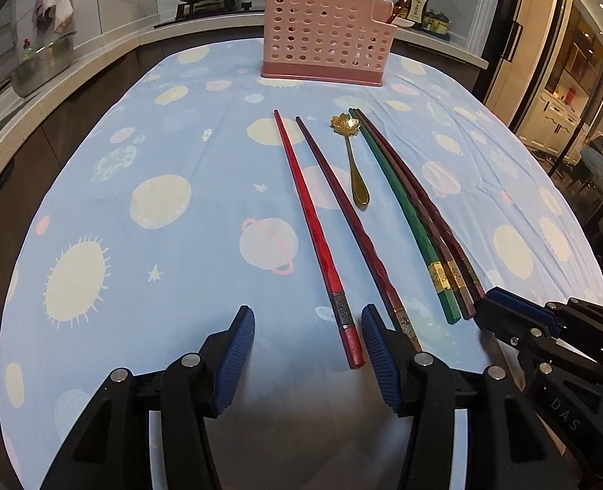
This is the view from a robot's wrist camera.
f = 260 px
> In terms of depth, which comes first from the camera: the point at (261, 329) or the point at (274, 24)? Answer in a sentence.
The point at (261, 329) is the nearer one.
> From the point at (274, 24), how far is the point at (246, 112)? Tell me briefly.
Looks like 149mm.
> Which is farther out, the point at (117, 179) or the point at (368, 424)? Answer in a sentence.
It's the point at (117, 179).
